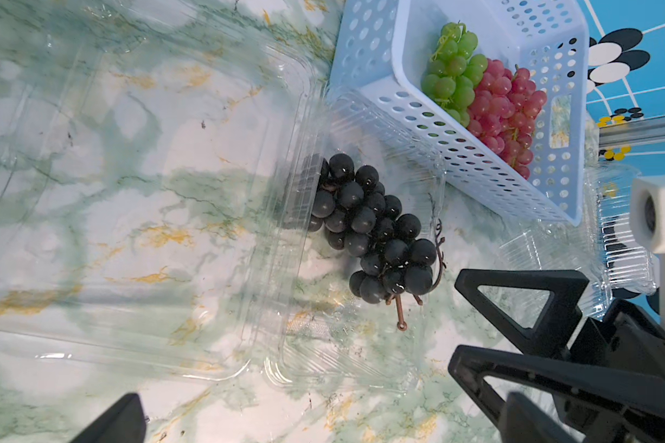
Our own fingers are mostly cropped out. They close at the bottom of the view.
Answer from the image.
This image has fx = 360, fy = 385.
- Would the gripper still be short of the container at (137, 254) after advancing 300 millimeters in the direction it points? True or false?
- False
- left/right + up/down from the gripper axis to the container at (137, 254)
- You'd move 99 millimeters left and 26 millimeters down.
